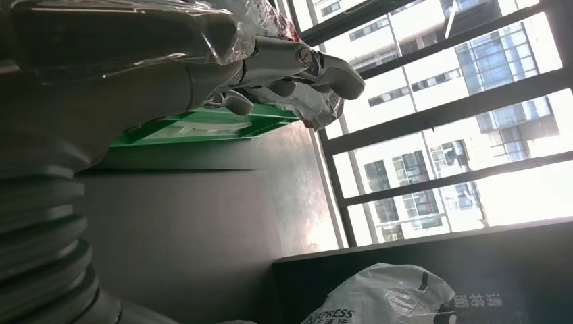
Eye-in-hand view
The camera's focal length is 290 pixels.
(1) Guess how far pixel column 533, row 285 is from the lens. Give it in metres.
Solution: Around 0.30 metres
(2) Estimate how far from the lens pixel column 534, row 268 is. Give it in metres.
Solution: Around 0.30 metres
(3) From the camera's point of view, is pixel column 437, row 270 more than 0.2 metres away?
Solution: Yes
